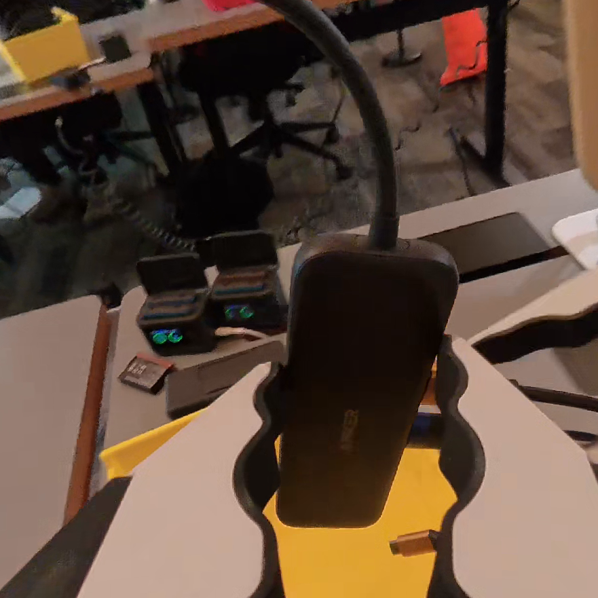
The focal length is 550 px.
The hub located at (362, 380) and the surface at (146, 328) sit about 51.2 centimeters from each other.
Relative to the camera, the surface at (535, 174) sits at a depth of 220.7 centimeters.
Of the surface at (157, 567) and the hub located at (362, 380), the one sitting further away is the hub located at (362, 380).
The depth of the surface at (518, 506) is 7.8 centimeters.
